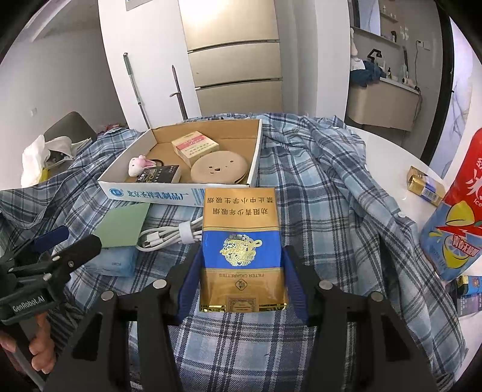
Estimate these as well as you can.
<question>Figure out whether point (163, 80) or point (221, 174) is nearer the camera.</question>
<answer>point (221, 174)</answer>
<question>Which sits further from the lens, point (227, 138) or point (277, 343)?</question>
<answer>point (227, 138)</answer>
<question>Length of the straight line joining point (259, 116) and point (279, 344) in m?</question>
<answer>0.365 meters</answer>
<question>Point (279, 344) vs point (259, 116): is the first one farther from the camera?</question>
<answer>no</answer>
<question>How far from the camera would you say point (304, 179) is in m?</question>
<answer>0.244 meters</answer>
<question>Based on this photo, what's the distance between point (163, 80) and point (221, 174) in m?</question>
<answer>1.603 meters</answer>
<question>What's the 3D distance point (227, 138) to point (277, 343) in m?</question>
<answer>0.330 meters</answer>
